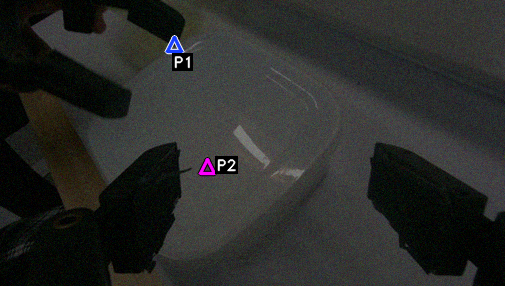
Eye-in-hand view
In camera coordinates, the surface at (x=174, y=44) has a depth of 20 cm.
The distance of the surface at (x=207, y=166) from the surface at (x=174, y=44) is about 10 cm.
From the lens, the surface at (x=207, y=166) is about 20 cm away.
